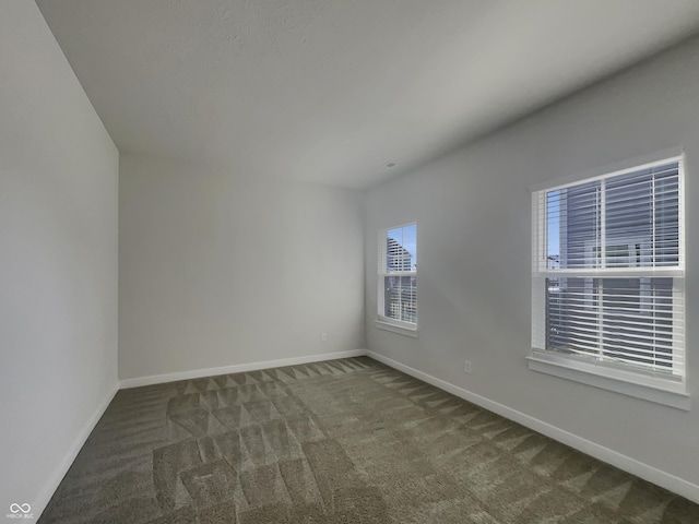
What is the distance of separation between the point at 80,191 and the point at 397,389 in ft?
11.0

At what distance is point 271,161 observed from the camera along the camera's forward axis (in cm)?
375

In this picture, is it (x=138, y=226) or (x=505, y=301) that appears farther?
(x=138, y=226)

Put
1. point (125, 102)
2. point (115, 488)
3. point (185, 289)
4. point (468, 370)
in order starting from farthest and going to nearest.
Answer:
point (185, 289) → point (468, 370) → point (125, 102) → point (115, 488)

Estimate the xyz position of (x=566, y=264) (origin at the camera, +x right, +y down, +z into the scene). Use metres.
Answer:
(1.71, 0.02, 2.44)

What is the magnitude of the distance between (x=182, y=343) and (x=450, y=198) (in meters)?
3.57

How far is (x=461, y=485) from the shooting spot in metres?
1.89

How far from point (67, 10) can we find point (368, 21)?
5.12ft

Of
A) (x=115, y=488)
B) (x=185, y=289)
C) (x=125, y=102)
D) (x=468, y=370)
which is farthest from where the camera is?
(x=185, y=289)

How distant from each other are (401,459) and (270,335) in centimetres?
259

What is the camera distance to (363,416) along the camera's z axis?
2.80 m

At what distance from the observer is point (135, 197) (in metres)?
3.58

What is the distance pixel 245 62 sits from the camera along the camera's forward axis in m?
2.01

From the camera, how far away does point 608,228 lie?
7.16ft

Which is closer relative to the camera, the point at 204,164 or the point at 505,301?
the point at 505,301

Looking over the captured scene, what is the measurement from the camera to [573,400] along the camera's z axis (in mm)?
2283

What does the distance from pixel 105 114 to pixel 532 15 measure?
321 centimetres

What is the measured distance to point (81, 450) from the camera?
224 centimetres

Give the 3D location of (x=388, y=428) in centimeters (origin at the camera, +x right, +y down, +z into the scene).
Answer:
(32, 138, 258)

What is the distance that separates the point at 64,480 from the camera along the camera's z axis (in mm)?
1913

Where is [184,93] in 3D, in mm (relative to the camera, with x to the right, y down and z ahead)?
(-1251, -1276, 2348)

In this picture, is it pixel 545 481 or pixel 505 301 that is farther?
pixel 505 301

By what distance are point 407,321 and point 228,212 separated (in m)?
2.77
